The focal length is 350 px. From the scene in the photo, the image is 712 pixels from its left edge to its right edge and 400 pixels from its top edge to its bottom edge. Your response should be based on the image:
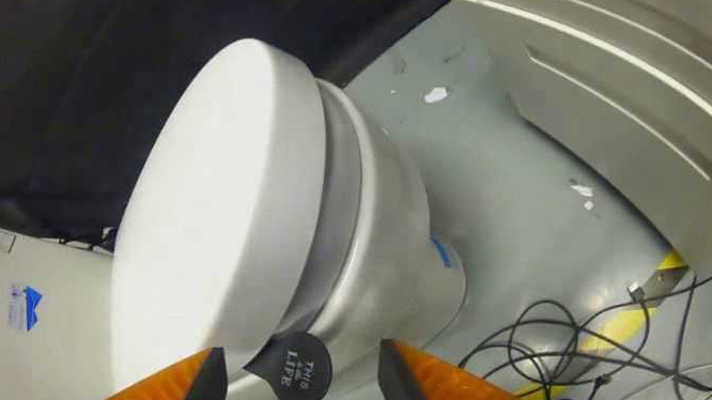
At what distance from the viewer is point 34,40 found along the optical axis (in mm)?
476

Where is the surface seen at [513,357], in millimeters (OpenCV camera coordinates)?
(268, 283, 473)

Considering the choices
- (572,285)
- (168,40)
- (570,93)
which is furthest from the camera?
(168,40)

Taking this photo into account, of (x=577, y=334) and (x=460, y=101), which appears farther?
(x=460, y=101)

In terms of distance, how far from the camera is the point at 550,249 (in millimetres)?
539

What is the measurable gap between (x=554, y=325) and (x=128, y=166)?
116.3 centimetres

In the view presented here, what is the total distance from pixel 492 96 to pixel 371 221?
2.244 ft

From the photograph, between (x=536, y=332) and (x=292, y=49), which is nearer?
(x=536, y=332)

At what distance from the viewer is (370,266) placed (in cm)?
23.4

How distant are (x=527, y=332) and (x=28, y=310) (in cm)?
79.1

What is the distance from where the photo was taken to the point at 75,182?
33.23 inches

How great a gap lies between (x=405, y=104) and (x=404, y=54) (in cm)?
25.3

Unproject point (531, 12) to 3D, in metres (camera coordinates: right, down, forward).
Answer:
(0.175, -0.201, 0.253)

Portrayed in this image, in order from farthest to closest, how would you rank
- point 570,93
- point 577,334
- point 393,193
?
point 577,334
point 570,93
point 393,193

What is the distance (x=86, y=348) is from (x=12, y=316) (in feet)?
0.443

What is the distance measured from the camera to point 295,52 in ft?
2.851

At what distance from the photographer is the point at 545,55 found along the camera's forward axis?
0.307m

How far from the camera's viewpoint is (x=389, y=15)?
2.883 ft

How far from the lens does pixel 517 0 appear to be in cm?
24.9

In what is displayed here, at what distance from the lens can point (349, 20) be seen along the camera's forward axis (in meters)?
0.849

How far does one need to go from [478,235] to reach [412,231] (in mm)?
389

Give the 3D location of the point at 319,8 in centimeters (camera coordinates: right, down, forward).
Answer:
(-7.2, -57.8, 78.7)

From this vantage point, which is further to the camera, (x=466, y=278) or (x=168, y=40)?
(x=168, y=40)
